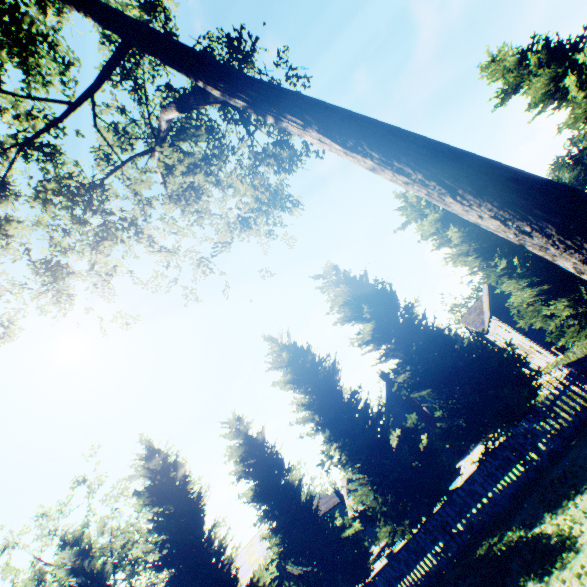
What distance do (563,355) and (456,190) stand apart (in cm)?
3487

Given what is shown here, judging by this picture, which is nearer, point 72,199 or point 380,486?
point 72,199

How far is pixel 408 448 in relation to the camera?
13638mm

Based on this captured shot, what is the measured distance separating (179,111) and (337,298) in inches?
445

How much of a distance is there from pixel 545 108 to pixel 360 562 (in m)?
24.8

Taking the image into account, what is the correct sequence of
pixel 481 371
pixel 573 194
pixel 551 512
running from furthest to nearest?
1. pixel 481 371
2. pixel 551 512
3. pixel 573 194

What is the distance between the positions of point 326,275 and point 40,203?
13.0 metres

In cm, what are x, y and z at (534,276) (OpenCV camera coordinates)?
(1072, -79, 1434)

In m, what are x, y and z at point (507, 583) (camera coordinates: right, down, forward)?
(4.58, 6.20, 7.07)

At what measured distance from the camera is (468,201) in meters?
3.10

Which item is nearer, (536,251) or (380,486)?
(536,251)

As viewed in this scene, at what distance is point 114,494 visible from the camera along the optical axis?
3063 centimetres

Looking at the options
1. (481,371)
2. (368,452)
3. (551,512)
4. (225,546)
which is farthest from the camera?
(225,546)

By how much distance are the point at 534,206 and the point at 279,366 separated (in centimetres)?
1637

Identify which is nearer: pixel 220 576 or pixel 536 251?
pixel 536 251

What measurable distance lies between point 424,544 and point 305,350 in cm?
934

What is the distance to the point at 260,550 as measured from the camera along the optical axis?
45.6 meters

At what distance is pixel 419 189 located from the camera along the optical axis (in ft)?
11.3

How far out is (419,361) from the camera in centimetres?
1382

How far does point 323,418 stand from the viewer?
52.3ft

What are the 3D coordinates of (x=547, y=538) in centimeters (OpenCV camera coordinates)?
(551, 530, 715)

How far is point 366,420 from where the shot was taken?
15844mm

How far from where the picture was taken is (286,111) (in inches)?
173
